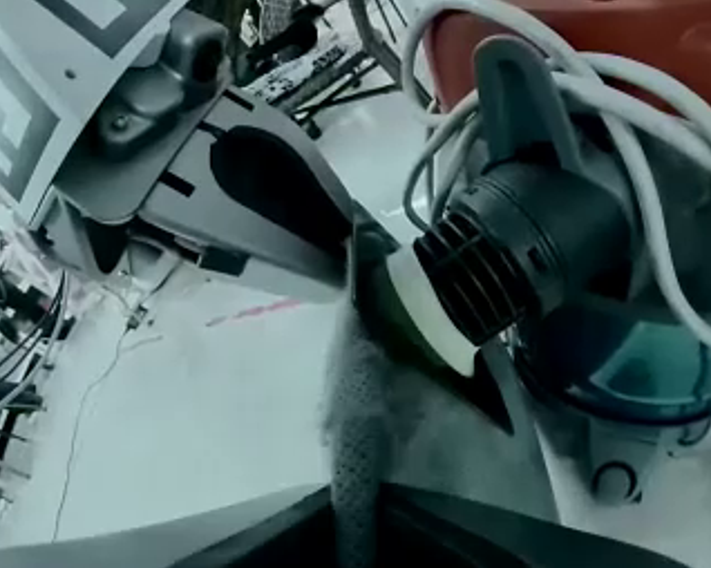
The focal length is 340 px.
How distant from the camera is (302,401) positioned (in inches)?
25.33

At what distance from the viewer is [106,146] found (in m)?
0.097

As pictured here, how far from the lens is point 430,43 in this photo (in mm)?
153

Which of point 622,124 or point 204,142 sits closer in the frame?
point 622,124

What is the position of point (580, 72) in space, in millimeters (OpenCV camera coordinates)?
(68, -67, 85)

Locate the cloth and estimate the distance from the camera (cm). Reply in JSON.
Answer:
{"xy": [358, 459], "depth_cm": 9.3}

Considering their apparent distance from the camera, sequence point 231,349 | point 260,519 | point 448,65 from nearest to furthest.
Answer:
point 260,519, point 448,65, point 231,349

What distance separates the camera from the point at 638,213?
97 mm

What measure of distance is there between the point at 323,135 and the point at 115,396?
1307mm

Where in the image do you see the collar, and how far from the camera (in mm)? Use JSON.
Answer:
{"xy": [497, 267], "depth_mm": 108}

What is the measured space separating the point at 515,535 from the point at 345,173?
1064mm

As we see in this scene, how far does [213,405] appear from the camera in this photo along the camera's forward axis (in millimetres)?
783

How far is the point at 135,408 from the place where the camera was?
984 mm

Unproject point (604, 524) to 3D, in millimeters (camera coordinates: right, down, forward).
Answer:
(274, 259, 263)

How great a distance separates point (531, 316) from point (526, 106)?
0.073 meters

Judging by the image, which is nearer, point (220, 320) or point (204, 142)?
point (204, 142)

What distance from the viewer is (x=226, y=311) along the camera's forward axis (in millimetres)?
976

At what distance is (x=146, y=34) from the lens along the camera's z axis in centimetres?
8.9

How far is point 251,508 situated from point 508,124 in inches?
5.74
